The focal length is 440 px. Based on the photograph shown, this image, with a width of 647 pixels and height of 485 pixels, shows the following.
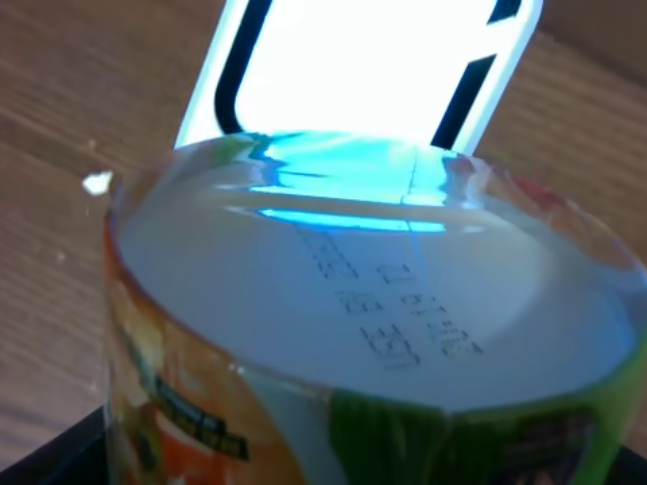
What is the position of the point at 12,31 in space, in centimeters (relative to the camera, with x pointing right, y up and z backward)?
(-14.4, 9.8, -20.4)

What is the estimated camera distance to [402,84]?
129 millimetres

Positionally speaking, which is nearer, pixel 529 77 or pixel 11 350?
pixel 11 350

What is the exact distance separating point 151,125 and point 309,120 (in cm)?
10.2

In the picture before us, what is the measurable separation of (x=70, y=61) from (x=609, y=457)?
24.2 centimetres

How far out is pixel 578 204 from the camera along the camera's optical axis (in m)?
0.207

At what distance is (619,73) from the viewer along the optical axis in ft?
0.713

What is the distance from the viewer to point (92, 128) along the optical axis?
0.658 feet

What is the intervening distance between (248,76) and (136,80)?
0.099 metres

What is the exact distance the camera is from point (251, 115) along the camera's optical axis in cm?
13.5

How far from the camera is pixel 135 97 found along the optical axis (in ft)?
0.667

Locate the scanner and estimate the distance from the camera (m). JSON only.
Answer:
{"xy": [365, 68], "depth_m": 0.129}

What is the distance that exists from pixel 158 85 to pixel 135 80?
0.011 m

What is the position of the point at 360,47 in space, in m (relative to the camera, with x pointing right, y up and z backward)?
(0.011, 0.058, -0.128)

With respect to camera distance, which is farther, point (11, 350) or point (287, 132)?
point (11, 350)

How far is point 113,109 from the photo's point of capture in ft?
0.663

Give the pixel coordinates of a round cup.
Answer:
[380, 324]

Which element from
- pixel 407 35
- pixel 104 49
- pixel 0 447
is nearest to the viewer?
pixel 407 35

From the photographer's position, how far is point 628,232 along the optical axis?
0.208 metres
